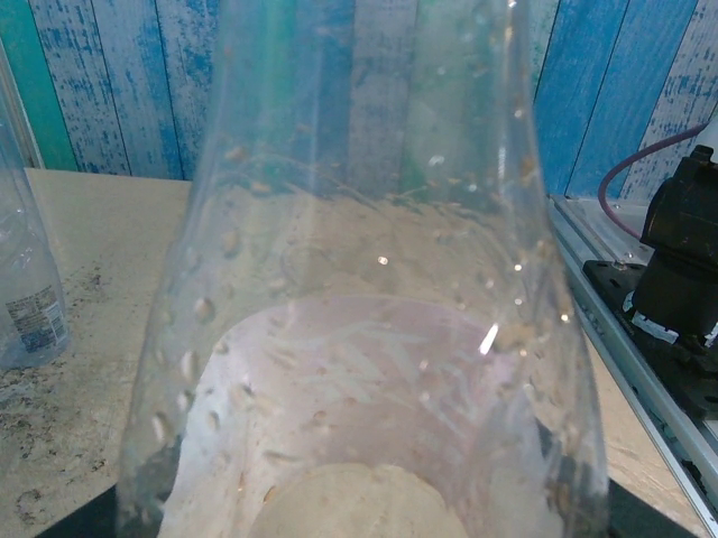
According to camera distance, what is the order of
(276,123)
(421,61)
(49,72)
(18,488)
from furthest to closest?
(49,72) → (421,61) → (276,123) → (18,488)

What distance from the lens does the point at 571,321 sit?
0.39 m

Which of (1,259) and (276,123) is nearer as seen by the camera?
(1,259)

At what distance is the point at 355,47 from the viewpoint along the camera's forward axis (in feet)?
1.58

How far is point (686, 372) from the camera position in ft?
1.07

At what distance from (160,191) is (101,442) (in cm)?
37.7

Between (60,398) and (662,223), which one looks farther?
(662,223)

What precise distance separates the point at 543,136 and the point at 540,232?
0.540 ft

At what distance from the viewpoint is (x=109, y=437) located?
0.25 m

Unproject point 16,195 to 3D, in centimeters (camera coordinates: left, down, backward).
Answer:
(20.4, -4.4, -25.6)

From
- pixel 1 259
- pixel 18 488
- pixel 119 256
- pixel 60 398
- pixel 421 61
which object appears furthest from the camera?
pixel 421 61

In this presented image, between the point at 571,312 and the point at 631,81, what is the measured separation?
13.93 inches

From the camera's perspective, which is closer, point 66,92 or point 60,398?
point 60,398

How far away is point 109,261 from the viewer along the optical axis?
0.41 metres

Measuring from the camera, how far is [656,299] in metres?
0.35

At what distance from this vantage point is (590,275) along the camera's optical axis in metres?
0.45

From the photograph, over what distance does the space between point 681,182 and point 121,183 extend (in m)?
0.60

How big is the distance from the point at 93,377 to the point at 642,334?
1.374ft

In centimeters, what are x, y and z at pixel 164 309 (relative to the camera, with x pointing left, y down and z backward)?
(15.8, 3.2, -35.0)

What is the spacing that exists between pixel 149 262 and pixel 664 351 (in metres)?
0.45

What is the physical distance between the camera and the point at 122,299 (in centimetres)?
36.3

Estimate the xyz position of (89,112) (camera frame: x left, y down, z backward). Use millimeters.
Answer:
(382, -221, -610)

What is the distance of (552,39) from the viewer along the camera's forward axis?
0.53 m
